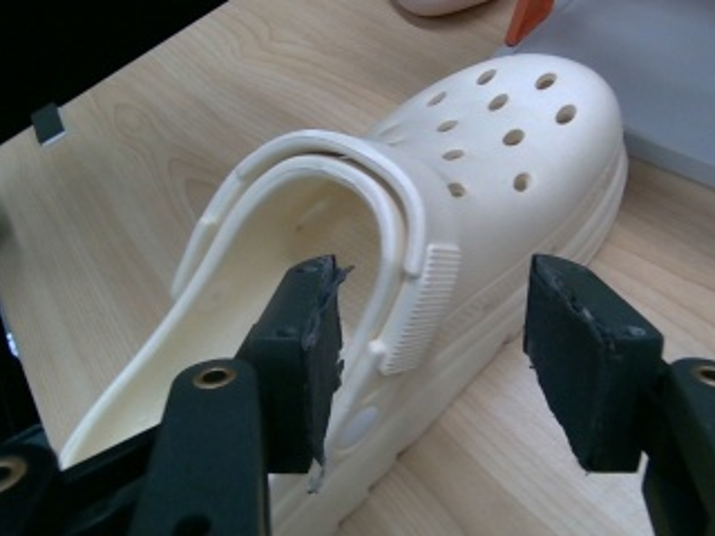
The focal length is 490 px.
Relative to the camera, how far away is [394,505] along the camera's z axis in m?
0.177

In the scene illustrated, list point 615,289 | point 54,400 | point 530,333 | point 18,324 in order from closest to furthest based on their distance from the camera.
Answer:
1. point 530,333
2. point 615,289
3. point 54,400
4. point 18,324

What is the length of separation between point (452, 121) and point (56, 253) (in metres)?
0.255

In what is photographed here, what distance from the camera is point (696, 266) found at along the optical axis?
19.1 cm

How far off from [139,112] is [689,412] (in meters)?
0.392

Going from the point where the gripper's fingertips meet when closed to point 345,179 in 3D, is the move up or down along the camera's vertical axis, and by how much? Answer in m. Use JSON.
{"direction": "up", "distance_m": 0.031}

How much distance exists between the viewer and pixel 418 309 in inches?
4.94

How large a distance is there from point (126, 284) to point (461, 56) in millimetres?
243

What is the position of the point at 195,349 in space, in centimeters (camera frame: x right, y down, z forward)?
(-6.1, 3.1, 19.0)

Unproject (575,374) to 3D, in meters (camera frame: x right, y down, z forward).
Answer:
(0.036, 0.018, 0.078)

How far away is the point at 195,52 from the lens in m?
0.395

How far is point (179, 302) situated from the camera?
0.179m

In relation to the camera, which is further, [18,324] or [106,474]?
[18,324]

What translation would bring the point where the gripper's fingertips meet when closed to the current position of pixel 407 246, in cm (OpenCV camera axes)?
(-0.4, -1.2, 1.4)

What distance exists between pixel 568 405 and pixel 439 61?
277mm

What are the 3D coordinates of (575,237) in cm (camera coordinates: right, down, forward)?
(8.5, -1.2, 18.3)

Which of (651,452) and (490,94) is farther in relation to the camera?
(490,94)

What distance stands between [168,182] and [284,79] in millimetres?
107

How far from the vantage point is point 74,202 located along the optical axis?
0.331 metres

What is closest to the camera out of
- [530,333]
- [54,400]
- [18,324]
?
[530,333]

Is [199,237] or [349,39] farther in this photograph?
[349,39]

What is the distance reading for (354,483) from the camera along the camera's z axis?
167 mm

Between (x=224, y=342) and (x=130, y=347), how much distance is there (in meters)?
0.082

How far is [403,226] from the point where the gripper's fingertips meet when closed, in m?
0.024

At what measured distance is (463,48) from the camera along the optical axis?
30.9cm

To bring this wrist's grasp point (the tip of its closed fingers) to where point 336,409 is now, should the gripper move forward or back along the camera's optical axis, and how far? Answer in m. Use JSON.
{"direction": "forward", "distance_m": 0.024}

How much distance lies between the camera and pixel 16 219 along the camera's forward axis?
0.338 metres
